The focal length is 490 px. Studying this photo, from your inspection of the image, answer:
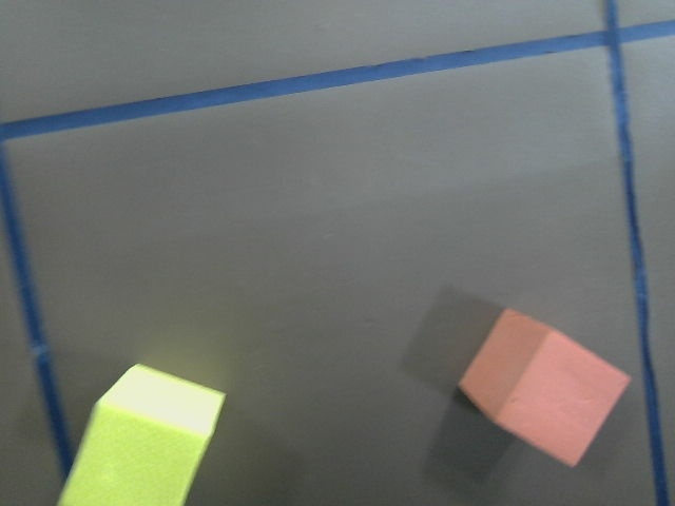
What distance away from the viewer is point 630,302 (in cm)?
34.5

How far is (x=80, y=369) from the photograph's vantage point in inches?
11.96

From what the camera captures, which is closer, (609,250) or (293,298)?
(293,298)

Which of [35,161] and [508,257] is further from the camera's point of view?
[508,257]

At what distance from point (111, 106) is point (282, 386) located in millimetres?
203

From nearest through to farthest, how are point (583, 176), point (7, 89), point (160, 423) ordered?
point (160, 423) → point (7, 89) → point (583, 176)

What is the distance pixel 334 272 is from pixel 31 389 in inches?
7.91

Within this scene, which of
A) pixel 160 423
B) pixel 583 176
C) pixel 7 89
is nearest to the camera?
pixel 160 423

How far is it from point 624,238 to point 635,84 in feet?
0.345

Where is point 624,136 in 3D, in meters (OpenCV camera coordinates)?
(0.196, -0.082, 0.335)

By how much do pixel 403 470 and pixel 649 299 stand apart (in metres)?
0.210

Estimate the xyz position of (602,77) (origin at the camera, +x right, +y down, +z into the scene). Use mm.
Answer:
(178, -120, 330)

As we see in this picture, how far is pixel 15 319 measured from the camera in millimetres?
297

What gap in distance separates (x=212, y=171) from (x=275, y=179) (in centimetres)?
3.9

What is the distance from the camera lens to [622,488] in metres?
0.355

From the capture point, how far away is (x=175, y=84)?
298mm

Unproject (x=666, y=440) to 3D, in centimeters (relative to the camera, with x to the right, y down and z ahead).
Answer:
(24.0, 13.5, 35.6)

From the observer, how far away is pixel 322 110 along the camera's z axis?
309mm

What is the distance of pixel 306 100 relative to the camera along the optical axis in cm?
30.8

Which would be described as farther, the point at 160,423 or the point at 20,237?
the point at 20,237

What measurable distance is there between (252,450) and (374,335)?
11.0 cm

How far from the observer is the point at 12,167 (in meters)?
0.290

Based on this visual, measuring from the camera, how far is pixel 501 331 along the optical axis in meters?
0.325
